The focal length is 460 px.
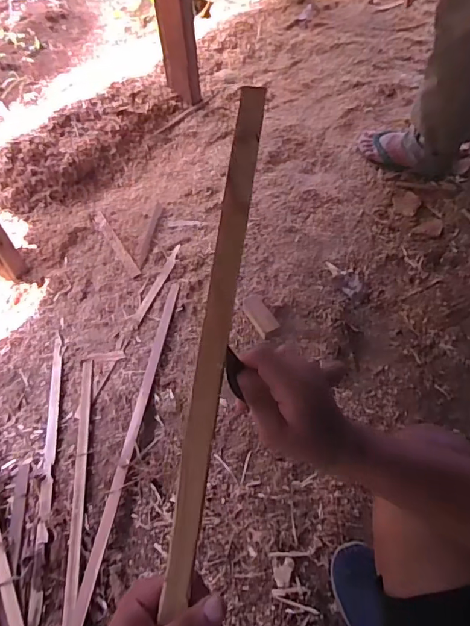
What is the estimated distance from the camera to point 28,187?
1277 mm

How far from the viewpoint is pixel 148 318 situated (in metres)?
1.131

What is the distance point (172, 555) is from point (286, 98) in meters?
1.640

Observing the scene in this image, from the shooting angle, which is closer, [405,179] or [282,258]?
[282,258]

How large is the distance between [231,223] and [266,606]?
66.8cm

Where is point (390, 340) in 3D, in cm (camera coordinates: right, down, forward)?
(34.9, 6.1, 103.9)

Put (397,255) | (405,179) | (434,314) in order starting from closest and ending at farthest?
(434,314), (397,255), (405,179)

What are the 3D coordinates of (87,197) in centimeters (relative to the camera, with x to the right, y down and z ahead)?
(-43.9, -34.2, 136.6)

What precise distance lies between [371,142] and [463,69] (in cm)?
39.7

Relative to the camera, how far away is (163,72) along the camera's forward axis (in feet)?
5.435

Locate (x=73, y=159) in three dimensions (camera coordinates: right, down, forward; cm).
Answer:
(-47.8, -45.3, 135.9)

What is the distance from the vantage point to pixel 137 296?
1165 mm

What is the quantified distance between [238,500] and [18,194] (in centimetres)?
100.2

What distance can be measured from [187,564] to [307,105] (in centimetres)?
159.2

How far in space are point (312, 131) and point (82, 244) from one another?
2.720ft

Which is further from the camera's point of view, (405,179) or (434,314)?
(405,179)

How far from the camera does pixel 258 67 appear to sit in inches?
70.12

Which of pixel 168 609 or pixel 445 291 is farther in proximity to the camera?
pixel 445 291

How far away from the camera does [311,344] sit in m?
1.034

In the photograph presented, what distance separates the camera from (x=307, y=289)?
3.690ft

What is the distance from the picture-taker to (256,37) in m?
1.856

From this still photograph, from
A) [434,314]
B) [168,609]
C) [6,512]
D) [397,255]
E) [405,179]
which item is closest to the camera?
[168,609]

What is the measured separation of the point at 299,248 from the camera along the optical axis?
121.5 cm
